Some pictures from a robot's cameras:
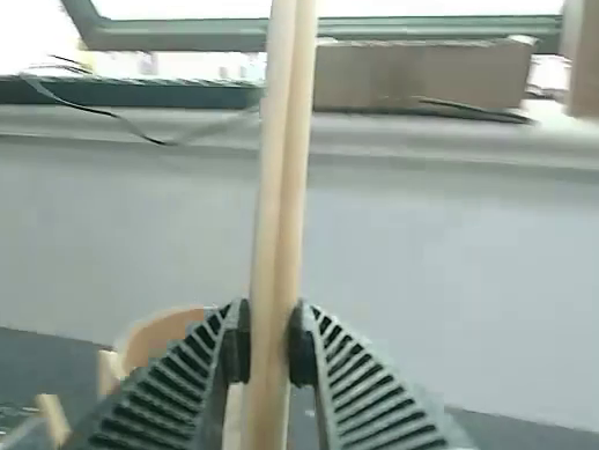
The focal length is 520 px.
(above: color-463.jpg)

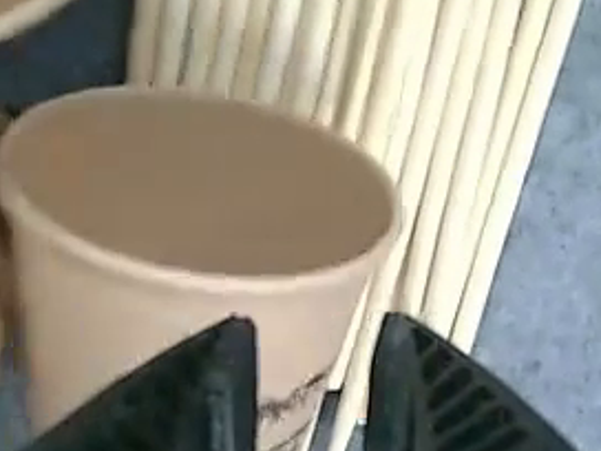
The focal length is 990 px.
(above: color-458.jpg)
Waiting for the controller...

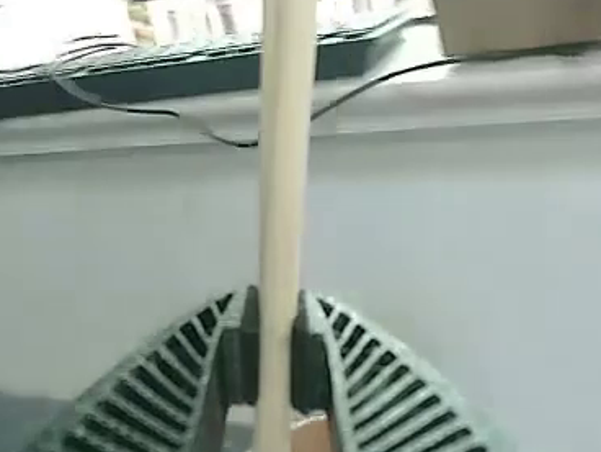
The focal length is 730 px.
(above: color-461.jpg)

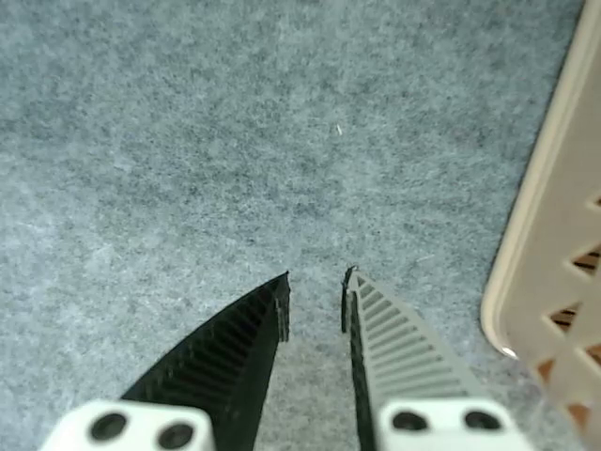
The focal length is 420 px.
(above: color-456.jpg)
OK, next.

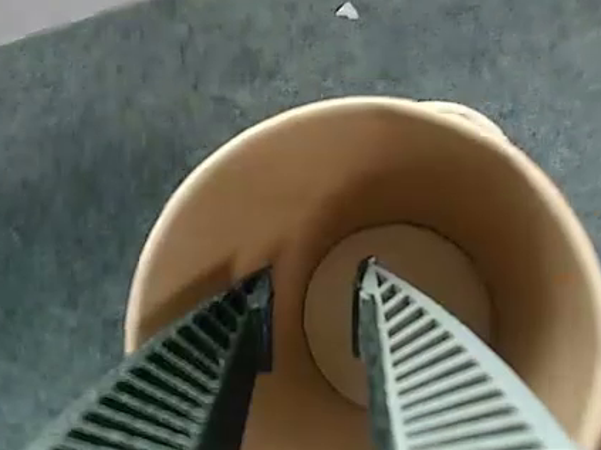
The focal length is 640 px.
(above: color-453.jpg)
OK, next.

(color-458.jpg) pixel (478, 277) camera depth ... 9.3 inches
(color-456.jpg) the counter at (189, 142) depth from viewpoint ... 4.9 inches
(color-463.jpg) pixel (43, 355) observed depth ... 22.5 inches
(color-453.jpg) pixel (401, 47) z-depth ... 12.1 inches
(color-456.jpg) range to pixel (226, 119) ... 4.8 inches
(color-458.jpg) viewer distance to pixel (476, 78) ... 8.5 inches
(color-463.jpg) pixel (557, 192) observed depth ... 16.0 inches
